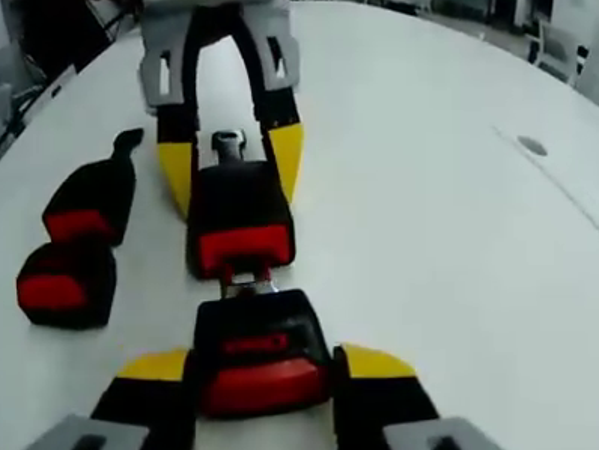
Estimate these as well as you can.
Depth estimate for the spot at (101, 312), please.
About 12.5 cm from the camera.

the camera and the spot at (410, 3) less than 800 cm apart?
yes

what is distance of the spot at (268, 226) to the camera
That's 14.5 cm.

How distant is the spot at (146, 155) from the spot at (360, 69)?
I get 32.7 cm.

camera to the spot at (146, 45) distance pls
Close to 14.9 cm.

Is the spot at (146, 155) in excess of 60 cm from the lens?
no

